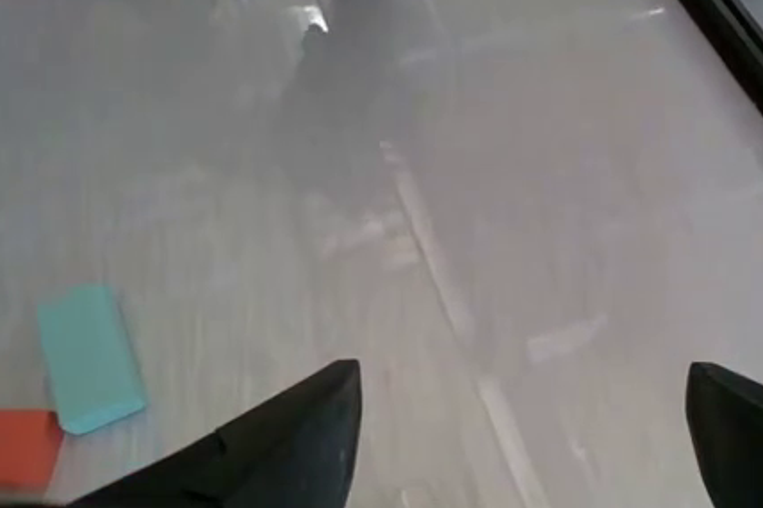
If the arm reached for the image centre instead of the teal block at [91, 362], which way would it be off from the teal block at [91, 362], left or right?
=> Right
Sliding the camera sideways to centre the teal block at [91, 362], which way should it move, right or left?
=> Left
